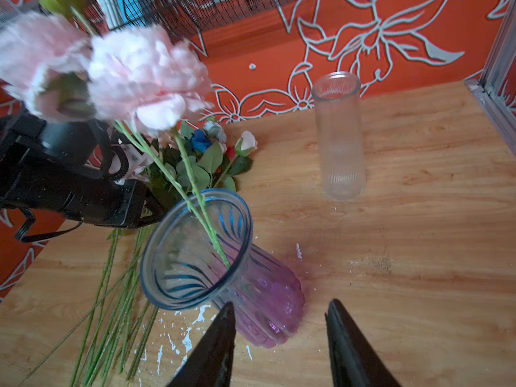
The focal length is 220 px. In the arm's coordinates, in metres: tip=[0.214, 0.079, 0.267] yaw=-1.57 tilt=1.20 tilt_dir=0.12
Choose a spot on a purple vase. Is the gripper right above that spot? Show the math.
Purple vase: at (268, 302)
Where the gripper would land: (339, 359)
Error right in the image ≈ -0.062 m
Error up in the image ≈ 0.044 m
Image right, in the arm's axes = (cos(yaw), sin(yaw)) = (cos(-1.57), sin(-1.57)) = (0.001, -1.000)
Image up, in the arm's axes = (-sin(yaw), cos(yaw)) = (1.000, 0.001)
Move = error right × image right + error up × image up = -0.062 × (0.001, -1.000) + 0.044 × (1.000, 0.001) = (0.044, 0.062) m
Goal = tip + move = (0.214, 0.079) + (0.044, 0.062) = (0.258, 0.141) m
Distance to move = √(0.044² + 0.062²) = 0.076 m
Lined up (within 0.02 m)? 0.076 ≥ 0.02, so no
